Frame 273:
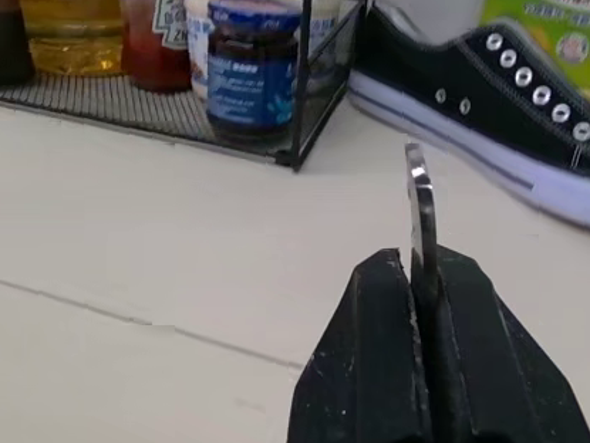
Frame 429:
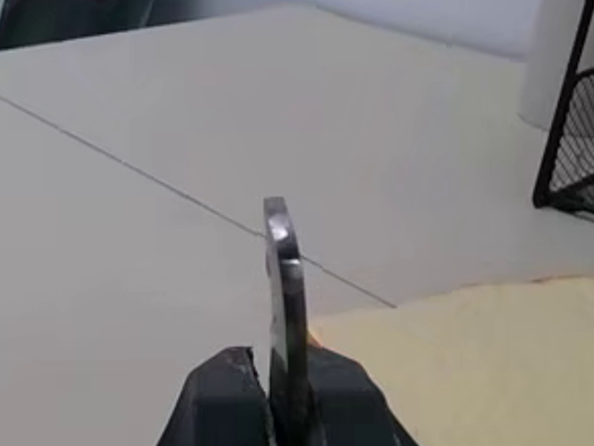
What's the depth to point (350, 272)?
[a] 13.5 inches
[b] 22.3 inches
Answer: [a] 13.5 inches
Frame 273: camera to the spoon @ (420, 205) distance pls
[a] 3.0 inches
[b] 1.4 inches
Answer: [a] 3.0 inches
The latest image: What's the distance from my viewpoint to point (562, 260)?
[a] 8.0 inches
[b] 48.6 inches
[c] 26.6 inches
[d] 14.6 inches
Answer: [d] 14.6 inches
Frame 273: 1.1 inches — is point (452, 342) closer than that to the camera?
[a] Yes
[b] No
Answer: [b] No
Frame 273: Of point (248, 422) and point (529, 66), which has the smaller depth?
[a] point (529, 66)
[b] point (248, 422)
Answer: [b] point (248, 422)
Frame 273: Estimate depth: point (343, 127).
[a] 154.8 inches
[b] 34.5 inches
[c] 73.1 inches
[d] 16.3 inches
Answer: [d] 16.3 inches
